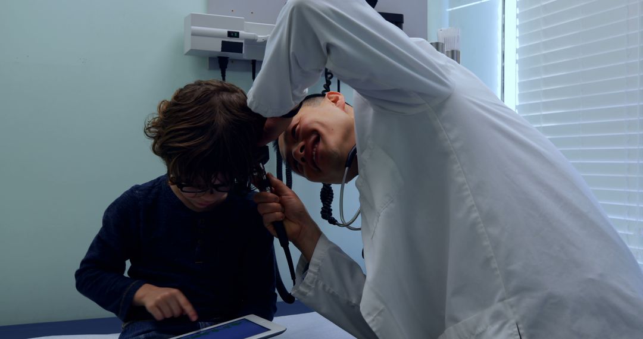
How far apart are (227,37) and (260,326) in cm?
125

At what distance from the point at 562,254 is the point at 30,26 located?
1910mm

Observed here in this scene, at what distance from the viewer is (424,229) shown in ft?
3.29

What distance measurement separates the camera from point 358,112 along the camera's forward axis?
1084 mm

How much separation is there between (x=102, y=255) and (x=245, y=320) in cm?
41

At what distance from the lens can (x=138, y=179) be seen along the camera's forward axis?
198cm

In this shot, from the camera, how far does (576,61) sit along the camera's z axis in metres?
2.17

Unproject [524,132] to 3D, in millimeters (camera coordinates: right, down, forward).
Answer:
(430, -78, 1034)

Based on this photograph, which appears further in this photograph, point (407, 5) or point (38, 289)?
point (407, 5)

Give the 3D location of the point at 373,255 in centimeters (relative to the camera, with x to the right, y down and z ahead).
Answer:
(11, 18, 101)

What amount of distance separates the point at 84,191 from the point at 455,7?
2.02 meters

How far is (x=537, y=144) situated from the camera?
1.02 metres

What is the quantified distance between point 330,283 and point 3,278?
131cm

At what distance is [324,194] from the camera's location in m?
1.47

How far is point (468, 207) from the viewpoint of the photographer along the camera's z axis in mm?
940

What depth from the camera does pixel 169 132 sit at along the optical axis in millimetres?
1114

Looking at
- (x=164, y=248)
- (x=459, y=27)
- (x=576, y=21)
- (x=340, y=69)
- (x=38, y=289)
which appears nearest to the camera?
(x=340, y=69)

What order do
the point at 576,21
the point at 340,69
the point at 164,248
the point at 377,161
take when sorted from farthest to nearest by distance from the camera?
the point at 576,21, the point at 164,248, the point at 377,161, the point at 340,69

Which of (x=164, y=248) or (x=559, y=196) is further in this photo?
(x=164, y=248)

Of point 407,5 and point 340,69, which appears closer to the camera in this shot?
point 340,69

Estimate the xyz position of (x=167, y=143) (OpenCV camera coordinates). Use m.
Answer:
(-0.35, -0.06, 1.11)

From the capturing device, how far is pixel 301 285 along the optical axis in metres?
1.21

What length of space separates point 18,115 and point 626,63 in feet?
7.76
